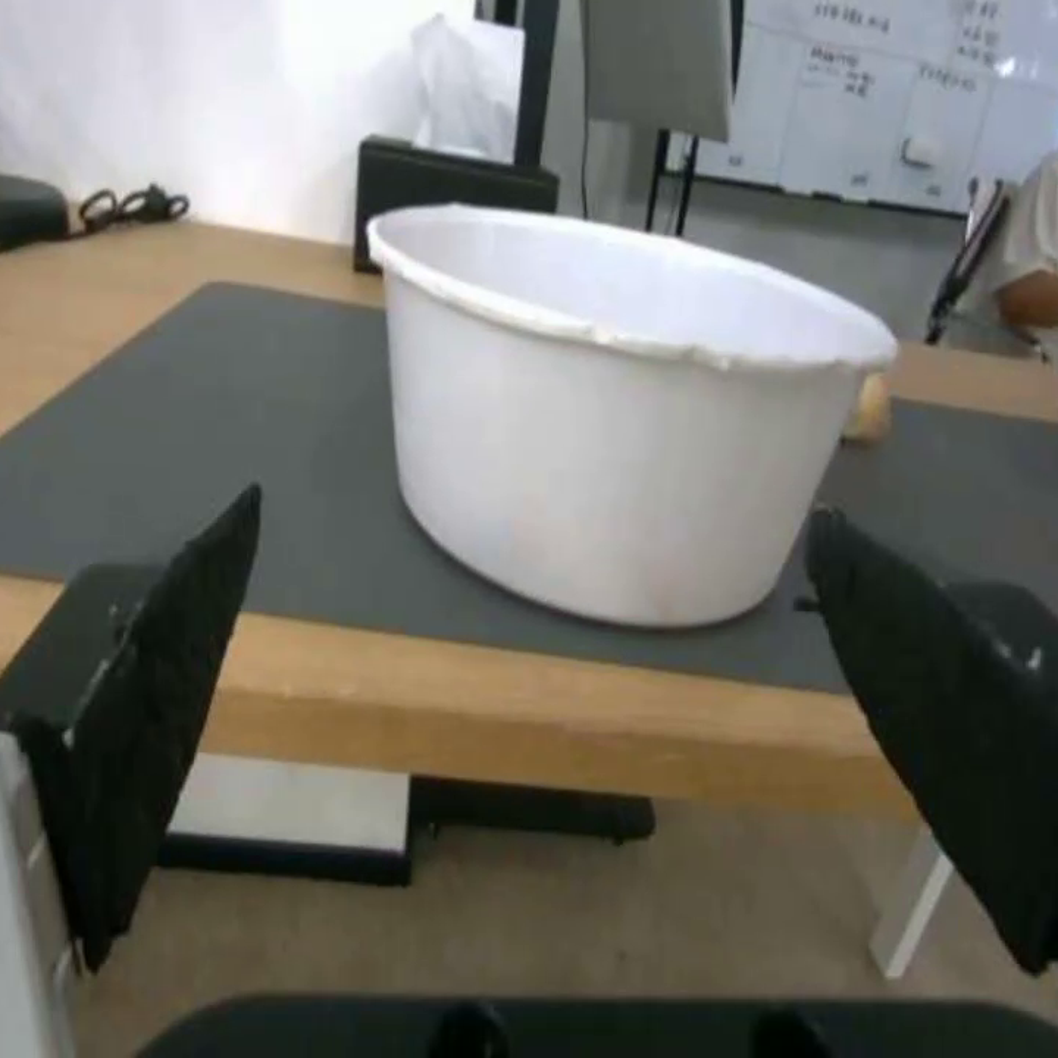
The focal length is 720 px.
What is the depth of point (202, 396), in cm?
42.3
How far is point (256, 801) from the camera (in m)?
1.15
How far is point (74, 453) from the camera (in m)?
0.35
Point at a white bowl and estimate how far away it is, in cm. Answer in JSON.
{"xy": [625, 401], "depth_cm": 24.5}
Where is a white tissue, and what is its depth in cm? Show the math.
Pixel: (469, 60)
Edges: (420, 83), (520, 93)
Span in the image = sqrt((520 - 420)**2 + (93 - 83)**2) = 100 px
Real span ~ 10.2 cm
Depth = focal length * real span / span in the image = 720 * 10.2 / 100 = 73.4 cm
